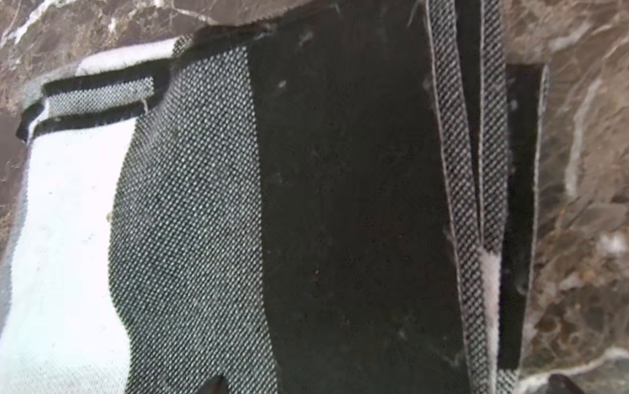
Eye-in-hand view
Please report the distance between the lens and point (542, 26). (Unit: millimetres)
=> Looks like 123 millimetres.
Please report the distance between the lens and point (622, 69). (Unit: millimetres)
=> Looks like 109 millimetres.
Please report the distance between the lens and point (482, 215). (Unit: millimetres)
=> Looks like 112 millimetres.
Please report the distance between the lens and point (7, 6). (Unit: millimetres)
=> Looks like 340 millimetres.
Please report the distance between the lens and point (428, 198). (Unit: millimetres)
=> Looks like 117 millimetres.
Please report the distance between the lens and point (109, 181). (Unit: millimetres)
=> Looks like 189 millimetres.
